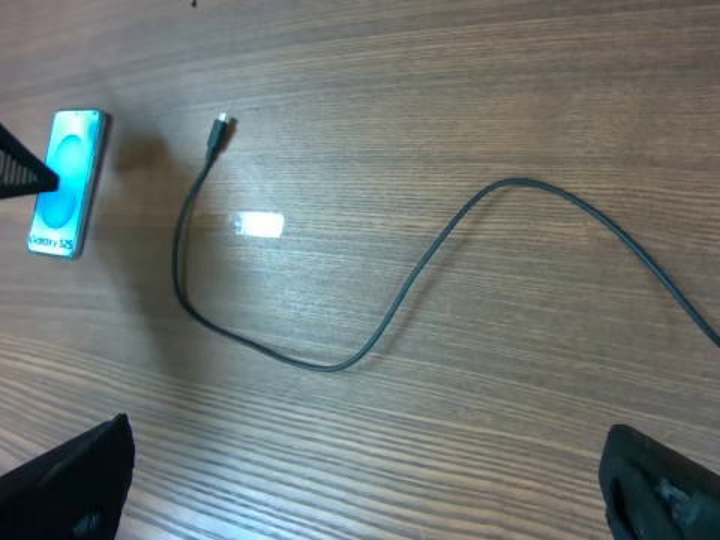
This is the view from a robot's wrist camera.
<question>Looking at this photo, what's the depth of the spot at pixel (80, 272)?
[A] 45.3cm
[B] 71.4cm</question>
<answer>[A]</answer>
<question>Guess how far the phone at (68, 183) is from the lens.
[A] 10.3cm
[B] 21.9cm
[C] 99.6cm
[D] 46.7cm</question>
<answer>[D]</answer>
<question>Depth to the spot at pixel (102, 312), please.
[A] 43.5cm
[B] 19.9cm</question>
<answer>[A]</answer>
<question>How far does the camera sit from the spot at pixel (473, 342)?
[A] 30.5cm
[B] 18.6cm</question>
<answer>[A]</answer>
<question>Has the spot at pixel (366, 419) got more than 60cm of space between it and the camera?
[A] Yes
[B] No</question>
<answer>[B]</answer>
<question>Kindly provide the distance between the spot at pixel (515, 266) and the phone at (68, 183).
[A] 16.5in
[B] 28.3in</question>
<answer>[A]</answer>
